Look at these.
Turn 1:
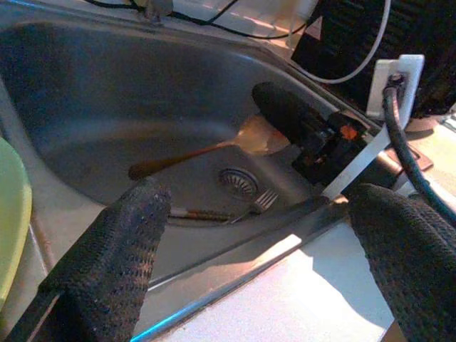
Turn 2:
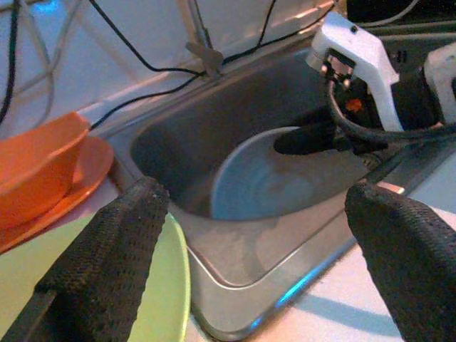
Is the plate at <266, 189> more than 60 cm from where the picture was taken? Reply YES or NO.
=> NO
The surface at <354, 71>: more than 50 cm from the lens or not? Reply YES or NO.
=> NO
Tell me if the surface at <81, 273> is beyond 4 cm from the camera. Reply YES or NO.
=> YES
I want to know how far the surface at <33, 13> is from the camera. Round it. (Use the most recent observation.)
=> roughly 41 cm
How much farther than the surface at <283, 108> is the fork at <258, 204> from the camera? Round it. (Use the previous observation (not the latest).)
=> roughly 29 cm
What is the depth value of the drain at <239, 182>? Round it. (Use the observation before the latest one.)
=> roughly 58 cm
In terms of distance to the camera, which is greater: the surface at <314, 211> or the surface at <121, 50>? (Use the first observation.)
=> the surface at <121, 50>
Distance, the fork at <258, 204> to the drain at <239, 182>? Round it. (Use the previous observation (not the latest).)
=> roughly 6 cm
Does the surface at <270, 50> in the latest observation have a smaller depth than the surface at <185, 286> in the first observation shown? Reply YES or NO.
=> NO
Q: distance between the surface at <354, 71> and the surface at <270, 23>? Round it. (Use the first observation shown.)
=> roughly 27 cm
